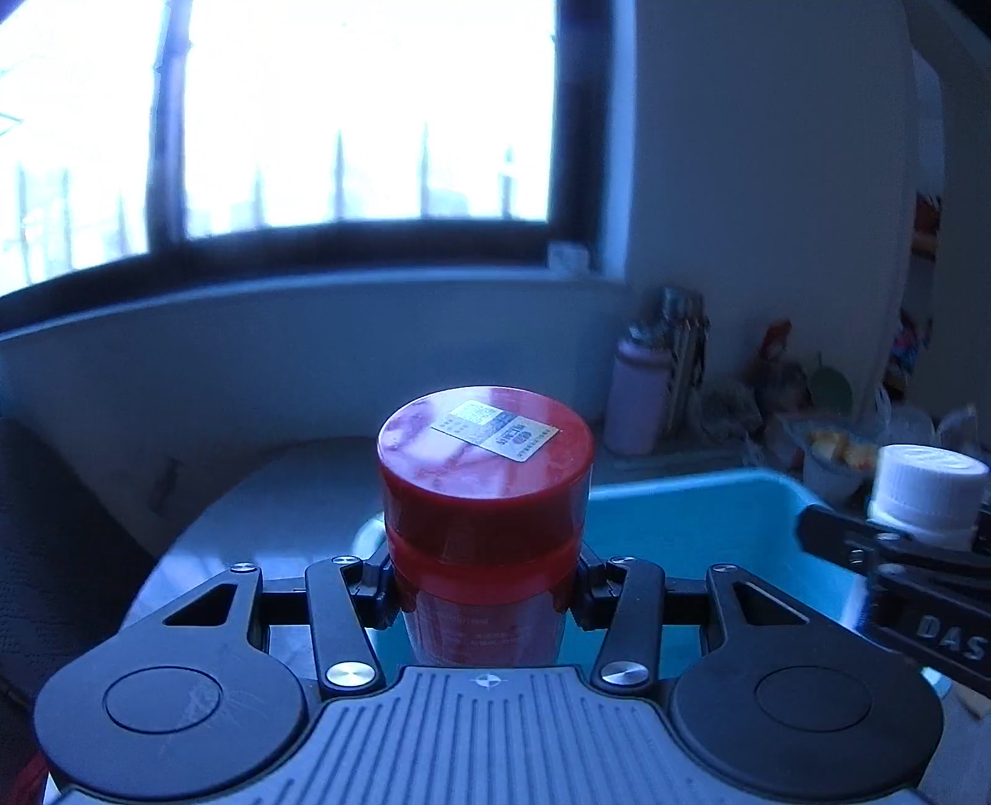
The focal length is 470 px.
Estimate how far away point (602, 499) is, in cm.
28.0
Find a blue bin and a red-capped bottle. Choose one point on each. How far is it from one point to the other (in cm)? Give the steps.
Blue bin: at (711, 527), depth ≈ 30.1 cm
Red-capped bottle: at (487, 495), depth ≈ 8.3 cm
Gap across the image ≈ 16.8 cm
Depth gap = 30.1 - 8.3 = 21.8 cm
Total distance = sqrt(gap across the image^2 + depth gap^2) = sqrt(16.8^2 + 21.8^2) = 27.5 cm
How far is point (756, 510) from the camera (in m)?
0.302
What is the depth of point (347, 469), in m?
0.608
